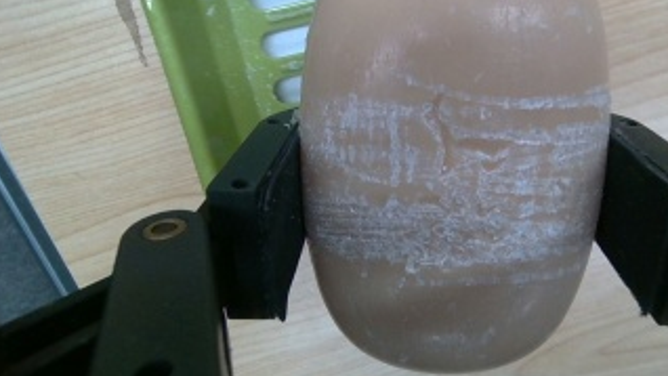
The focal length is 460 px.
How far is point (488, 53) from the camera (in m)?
0.062
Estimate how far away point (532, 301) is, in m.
0.074
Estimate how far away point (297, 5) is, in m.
0.164
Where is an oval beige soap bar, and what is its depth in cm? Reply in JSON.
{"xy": [456, 99], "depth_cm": 6.3}
